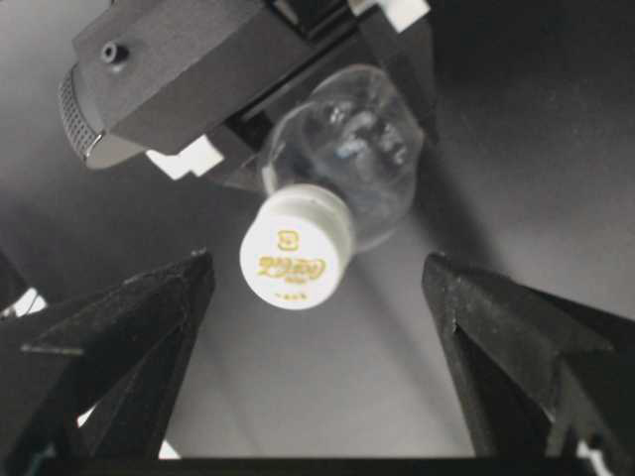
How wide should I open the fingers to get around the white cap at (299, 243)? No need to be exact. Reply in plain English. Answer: Probably around 3 cm.
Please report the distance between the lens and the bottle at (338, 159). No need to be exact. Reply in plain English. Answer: The depth is 23 cm.
